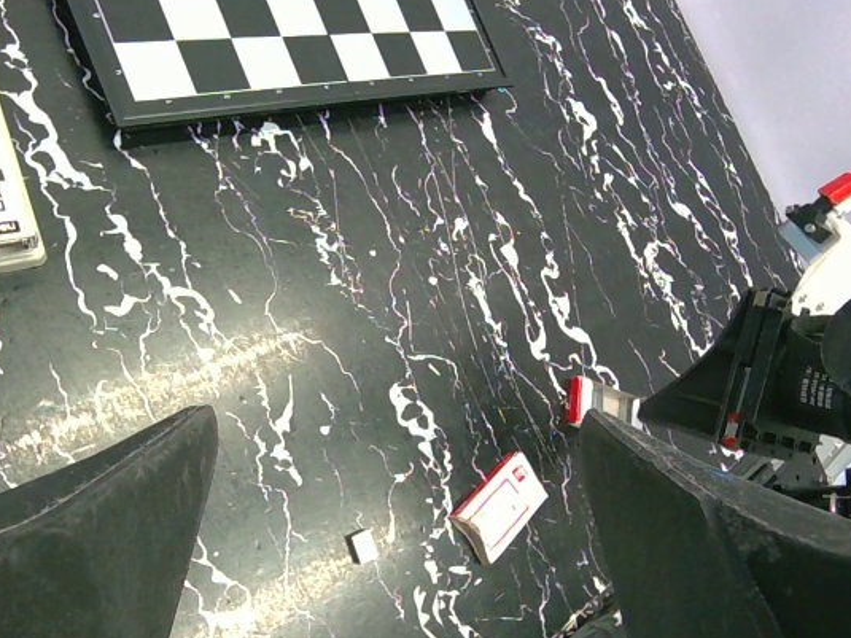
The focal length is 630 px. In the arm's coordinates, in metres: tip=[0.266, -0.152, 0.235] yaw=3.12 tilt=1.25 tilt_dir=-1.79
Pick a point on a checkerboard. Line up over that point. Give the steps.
Checkerboard: at (188, 38)
Where the gripper would land: (190, 494)
Offset right in the image ≈ -0.038 m
Offset up in the image ≈ 0.262 m
Image right, in the arm's axes = (cos(yaw), sin(yaw)) = (cos(3.12), sin(3.12)) = (-1.000, 0.022)
Image up, in the arm's axes = (-sin(yaw), cos(yaw)) = (-0.022, -1.000)
Move = offset right · image right + offset up · image up = -0.038 · (-1.000, 0.022) + 0.262 · (-0.022, -1.000) = (0.032, -0.263) m
Goal = tip + move = (0.266, -0.152) + (0.032, -0.263) = (0.298, -0.415) m
Distance to move = √(0.032² + (-0.263)²) = 0.265 m
Lined up before the move (within 0.02 m)? 0.265 ≥ 0.02, so no
